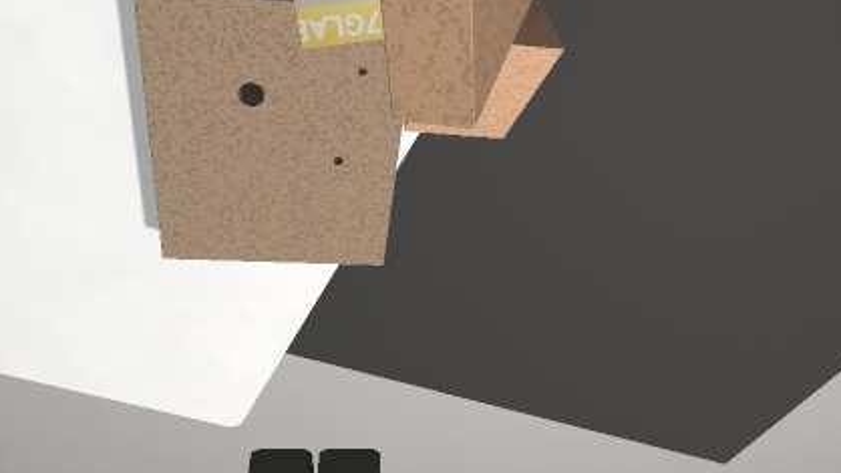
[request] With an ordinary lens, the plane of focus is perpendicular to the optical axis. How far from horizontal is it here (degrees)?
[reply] About 40 degrees.
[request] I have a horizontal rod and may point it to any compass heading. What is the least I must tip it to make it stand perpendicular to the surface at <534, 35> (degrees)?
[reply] About 0 degrees.
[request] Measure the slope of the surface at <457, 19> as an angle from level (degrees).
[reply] About 23 degrees.
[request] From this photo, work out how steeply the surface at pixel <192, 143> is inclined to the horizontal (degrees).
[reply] About 0 degrees.
